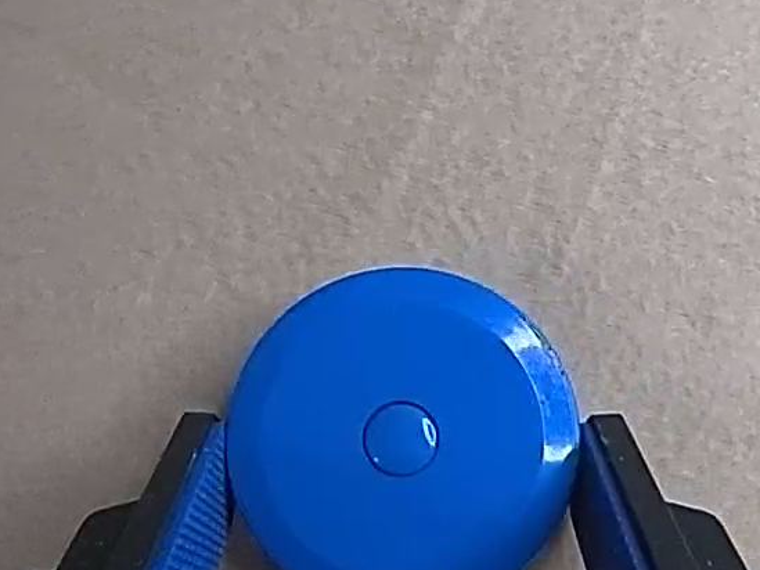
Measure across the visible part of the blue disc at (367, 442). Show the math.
Real span ≈ 4.9 cm
Opposite edges: (227, 442), (576, 442)
Span in pixels = 576 - 227 = 349 px
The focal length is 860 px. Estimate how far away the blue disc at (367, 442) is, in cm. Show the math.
Depth = focal length × real span / span in pixels = 860 × 4.9 / 349 = 12.1 cm
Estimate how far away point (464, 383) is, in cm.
11.5
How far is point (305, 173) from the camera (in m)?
0.15
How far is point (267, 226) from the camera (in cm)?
14.9
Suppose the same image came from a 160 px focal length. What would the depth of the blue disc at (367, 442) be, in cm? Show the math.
Depth = focal length × real span / span in pixels = 160 × 4.9 / 349 = 2.2 cm
